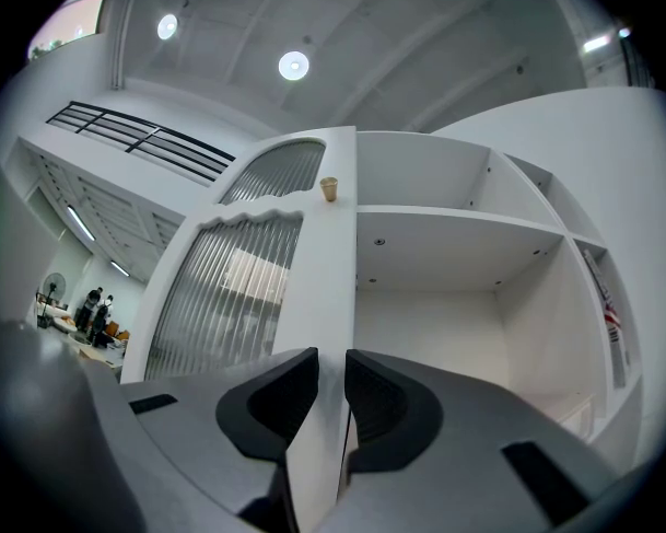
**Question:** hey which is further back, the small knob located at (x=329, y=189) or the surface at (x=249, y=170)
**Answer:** the surface at (x=249, y=170)

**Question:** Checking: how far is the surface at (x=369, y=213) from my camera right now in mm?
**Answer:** 187 mm

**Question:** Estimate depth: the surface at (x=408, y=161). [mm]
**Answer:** 390 mm

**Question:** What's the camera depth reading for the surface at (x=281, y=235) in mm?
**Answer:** 176 mm

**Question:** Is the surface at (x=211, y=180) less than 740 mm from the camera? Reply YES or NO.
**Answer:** NO

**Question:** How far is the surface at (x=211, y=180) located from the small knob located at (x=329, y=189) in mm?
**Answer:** 2481 mm

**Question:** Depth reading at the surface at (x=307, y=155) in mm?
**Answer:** 276 mm

